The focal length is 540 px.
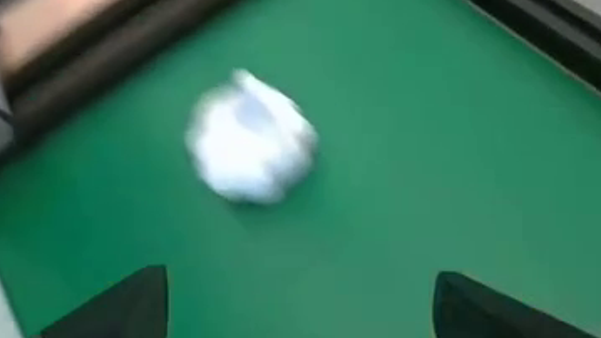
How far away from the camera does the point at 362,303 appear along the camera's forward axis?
0.807ft

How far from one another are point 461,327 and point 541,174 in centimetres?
18.0

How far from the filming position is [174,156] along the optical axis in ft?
1.065

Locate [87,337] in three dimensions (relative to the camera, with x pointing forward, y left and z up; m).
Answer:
(0.070, 0.029, -0.023)

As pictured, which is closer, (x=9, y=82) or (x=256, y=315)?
(x=256, y=315)

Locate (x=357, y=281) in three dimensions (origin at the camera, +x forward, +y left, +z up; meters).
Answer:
(0.252, -0.026, -0.052)

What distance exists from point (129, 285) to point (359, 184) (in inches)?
7.79

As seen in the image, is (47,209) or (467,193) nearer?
(467,193)

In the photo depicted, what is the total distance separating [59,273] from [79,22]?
0.199 m

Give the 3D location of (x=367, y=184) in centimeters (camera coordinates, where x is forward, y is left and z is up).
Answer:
(27.8, -3.3, -0.8)

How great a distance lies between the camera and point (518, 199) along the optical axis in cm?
25.2

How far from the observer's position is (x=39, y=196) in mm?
341

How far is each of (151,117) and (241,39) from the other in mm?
79

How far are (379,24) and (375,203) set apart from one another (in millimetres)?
120

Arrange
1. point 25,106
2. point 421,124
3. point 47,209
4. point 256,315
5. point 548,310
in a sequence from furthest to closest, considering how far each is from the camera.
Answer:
point 25,106 > point 47,209 > point 421,124 > point 256,315 > point 548,310

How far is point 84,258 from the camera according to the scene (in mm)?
304

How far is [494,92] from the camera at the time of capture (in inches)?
11.25

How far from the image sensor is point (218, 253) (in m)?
0.280

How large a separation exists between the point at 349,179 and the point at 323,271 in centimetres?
5.1

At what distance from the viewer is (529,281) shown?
232mm

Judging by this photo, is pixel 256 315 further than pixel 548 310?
Yes

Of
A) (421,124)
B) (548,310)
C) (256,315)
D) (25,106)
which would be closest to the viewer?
(548,310)

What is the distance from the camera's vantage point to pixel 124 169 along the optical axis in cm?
33.1
